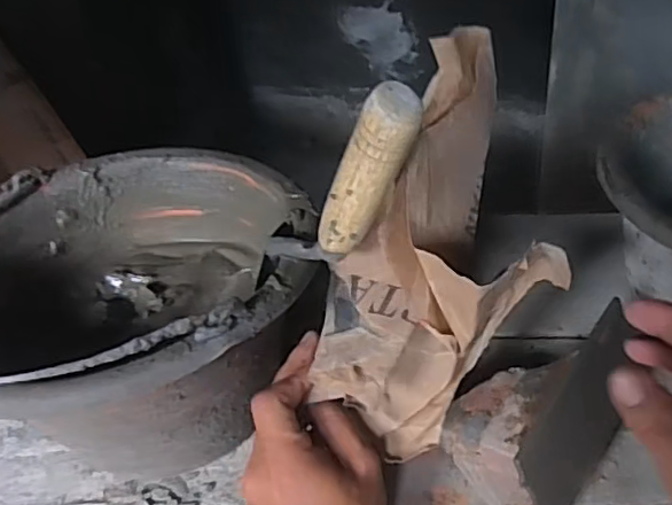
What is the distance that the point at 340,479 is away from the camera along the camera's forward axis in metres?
0.39

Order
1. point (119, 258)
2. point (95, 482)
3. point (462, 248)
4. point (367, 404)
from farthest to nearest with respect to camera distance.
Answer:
point (119, 258) → point (95, 482) → point (462, 248) → point (367, 404)

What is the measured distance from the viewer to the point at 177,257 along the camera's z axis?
0.58 m

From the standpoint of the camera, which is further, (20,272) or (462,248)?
(20,272)

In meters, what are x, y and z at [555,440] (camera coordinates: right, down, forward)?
(0.145, 0.123, 0.410)

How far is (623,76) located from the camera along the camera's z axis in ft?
3.84

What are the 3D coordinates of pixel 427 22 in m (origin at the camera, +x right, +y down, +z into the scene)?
(0.406, -0.989, 2.794)

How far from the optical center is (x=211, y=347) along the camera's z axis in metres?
0.39

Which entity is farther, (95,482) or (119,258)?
(119,258)

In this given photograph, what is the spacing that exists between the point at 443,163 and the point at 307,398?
0.18 m

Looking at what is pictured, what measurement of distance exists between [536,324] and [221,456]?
291 millimetres

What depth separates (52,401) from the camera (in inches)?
14.54

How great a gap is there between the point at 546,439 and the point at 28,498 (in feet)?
1.24

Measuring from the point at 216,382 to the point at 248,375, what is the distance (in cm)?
2.7

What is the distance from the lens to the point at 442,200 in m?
0.44

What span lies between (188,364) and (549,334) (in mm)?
333

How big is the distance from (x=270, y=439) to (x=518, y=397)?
0.18m

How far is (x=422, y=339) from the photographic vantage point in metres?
0.44

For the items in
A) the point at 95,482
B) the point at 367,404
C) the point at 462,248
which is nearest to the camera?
the point at 367,404

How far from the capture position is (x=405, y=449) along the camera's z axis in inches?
16.91

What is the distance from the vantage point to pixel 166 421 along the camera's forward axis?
1.456ft

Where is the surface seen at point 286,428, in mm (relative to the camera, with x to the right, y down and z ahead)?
(-27, 104, 392)
